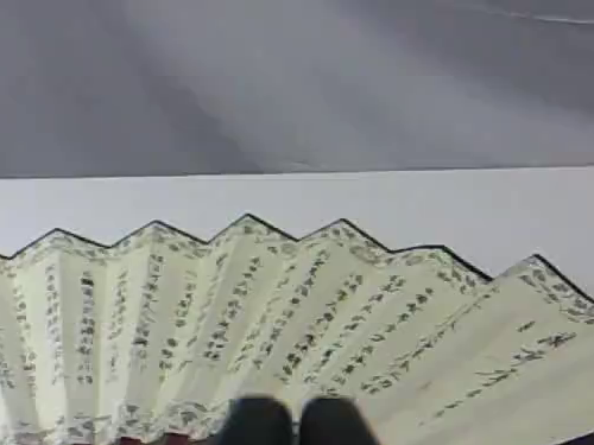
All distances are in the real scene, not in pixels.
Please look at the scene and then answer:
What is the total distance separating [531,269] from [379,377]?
13.4 cm

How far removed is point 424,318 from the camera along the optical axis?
0.53m

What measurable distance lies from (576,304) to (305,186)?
0.21m

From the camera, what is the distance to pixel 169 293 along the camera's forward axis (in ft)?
1.82

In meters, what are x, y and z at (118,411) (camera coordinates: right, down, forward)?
(-0.078, 0.082, 0.462)

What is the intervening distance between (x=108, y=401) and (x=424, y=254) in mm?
206

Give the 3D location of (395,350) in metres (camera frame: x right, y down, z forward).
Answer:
(0.047, 0.061, 0.506)

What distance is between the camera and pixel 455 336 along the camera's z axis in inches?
20.29

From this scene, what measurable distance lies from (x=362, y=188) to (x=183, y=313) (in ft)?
0.64

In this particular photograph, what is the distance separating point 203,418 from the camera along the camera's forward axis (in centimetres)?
45.5

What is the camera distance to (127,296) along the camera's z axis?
55.3cm

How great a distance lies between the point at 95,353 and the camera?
50.4 cm

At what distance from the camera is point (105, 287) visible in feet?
1.84

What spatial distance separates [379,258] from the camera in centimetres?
59.1

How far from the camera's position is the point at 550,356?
0.50m

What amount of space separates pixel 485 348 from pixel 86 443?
0.19 m

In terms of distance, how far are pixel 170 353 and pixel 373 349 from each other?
96 millimetres

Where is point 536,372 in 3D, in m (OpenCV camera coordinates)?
(0.110, 0.069, 0.489)
